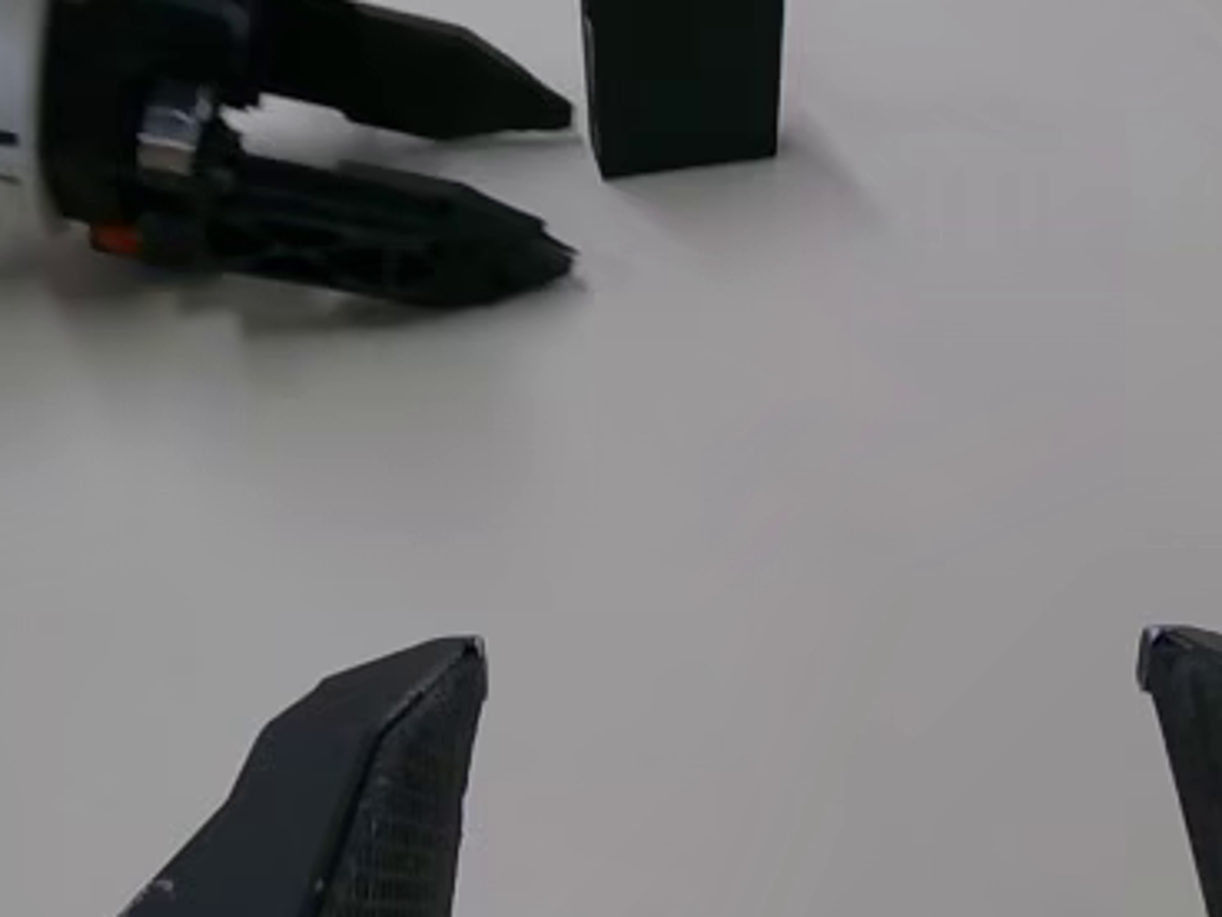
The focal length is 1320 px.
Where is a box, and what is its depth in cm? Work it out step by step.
Location: (685, 38)
Edges: (582, 46), (780, 33)
Size in the image = sqrt((780 - 582)^2 + (46 - 33)^2) = 198 px
Physical size: about 4.7 cm
Depth = focal length * physical size / size in the image = 1320 * 4.7 / 198 = 31.3 cm
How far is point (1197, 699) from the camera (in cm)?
9.4
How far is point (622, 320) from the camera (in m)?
0.291
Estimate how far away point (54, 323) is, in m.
0.292
